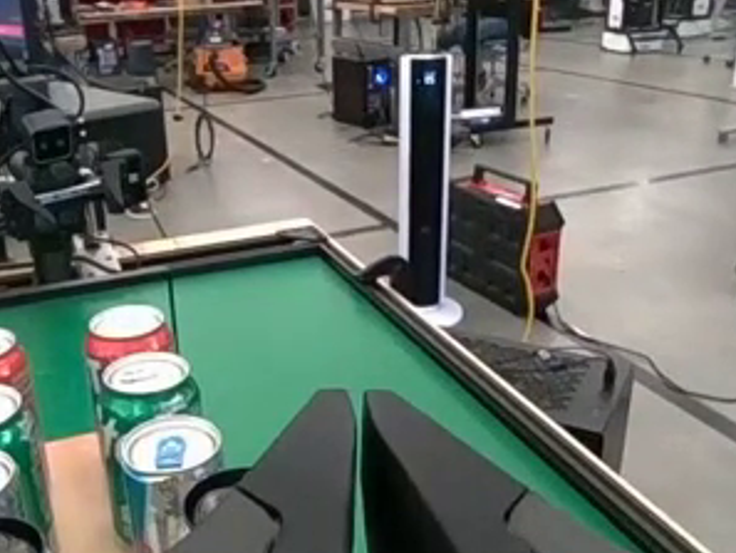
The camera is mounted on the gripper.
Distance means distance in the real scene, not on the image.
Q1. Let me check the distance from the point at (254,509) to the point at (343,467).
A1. Approximately 1.3 centimetres.

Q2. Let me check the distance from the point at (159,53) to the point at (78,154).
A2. Approximately 476.7 centimetres.

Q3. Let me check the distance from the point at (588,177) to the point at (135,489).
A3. Approximately 424.6 centimetres.

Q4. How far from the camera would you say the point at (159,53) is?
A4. It's roughly 531.4 centimetres from the lens.

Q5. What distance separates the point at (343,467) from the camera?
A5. It's 8.1 centimetres away.

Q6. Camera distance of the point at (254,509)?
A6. It's roughly 7.0 centimetres from the lens.

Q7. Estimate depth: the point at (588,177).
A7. 441.0 centimetres.

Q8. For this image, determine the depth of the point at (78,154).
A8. Its depth is about 87.7 centimetres.

